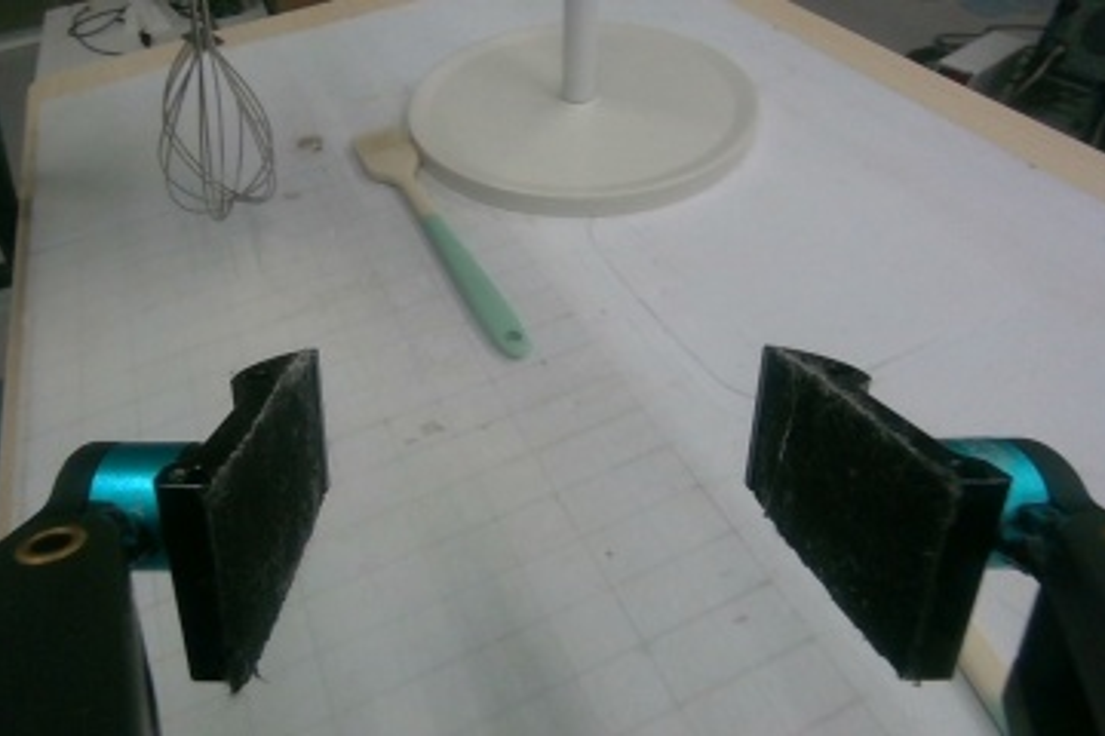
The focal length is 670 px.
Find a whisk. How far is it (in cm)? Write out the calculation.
Location: (213, 142)
Edges: (163, 113), (258, 106)
Apparent span = sqrt((258 - 163)^2 + (113 - 106)^2) = 95 px
Physical span: about 6.6 cm
Depth = focal length * physical span / apparent span = 670 * 6.6 / 95 = 46.5 cm
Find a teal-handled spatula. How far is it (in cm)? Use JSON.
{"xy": [385, 148], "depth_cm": 39.3}
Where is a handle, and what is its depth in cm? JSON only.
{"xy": [477, 286], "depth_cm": 30.8}
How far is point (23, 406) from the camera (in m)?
0.291
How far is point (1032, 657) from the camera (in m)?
0.064
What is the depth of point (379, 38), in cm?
50.5
